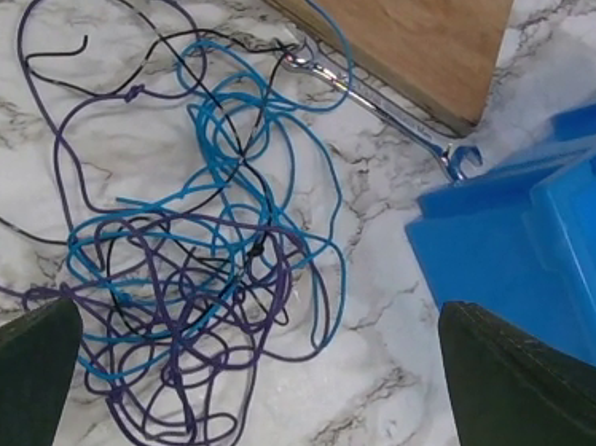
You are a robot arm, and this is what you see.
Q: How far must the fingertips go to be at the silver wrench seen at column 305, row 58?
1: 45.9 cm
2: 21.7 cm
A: 2
